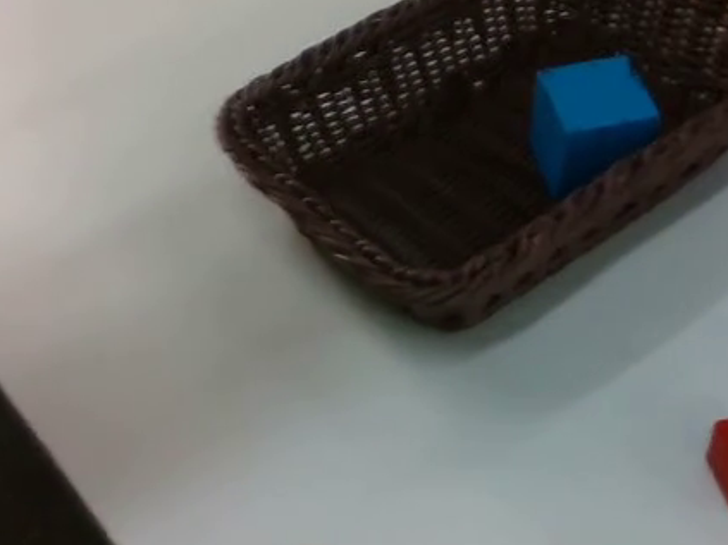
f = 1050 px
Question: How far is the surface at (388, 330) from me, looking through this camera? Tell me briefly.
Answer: Seen from the camera, the surface at (388, 330) lies at a depth of 52.4 cm.

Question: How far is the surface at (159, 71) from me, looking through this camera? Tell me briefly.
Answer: Seen from the camera, the surface at (159, 71) lies at a depth of 70.1 cm.

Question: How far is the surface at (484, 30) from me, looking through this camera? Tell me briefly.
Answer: Seen from the camera, the surface at (484, 30) lies at a depth of 63.8 cm.

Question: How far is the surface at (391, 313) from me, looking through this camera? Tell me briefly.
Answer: Seen from the camera, the surface at (391, 313) lies at a depth of 53.3 cm.

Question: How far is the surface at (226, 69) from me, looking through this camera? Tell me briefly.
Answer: Seen from the camera, the surface at (226, 69) lies at a depth of 69.7 cm.

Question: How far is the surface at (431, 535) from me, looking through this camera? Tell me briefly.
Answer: Seen from the camera, the surface at (431, 535) lies at a depth of 43.9 cm.

